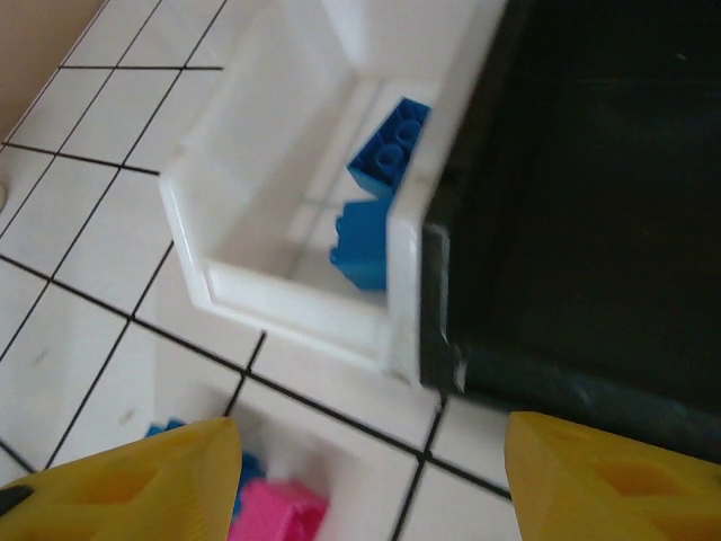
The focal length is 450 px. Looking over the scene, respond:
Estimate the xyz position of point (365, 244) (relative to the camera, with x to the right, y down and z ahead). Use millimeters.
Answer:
(2, -13, 188)

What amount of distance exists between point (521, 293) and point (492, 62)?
0.298 ft

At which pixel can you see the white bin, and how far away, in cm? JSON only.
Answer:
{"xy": [283, 295], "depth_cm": 18.3}

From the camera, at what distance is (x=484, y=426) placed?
0.17 meters

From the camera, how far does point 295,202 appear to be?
0.831ft

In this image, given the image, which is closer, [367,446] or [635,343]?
[635,343]

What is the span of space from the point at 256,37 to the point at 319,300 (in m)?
0.13

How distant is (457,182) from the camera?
0.429ft

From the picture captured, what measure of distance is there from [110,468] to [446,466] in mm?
135

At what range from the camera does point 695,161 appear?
18.1 cm

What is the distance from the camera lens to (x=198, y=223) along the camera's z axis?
200mm

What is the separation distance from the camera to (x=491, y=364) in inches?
5.61

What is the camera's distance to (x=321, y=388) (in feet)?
0.68

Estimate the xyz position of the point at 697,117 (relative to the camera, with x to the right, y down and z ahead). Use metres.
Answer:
(0.144, -0.067, 0.188)

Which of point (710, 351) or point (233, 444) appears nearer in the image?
point (233, 444)

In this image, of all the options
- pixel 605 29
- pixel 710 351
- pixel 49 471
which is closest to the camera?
pixel 49 471

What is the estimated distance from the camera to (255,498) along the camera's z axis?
6.55 inches

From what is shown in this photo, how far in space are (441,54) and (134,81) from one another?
299mm
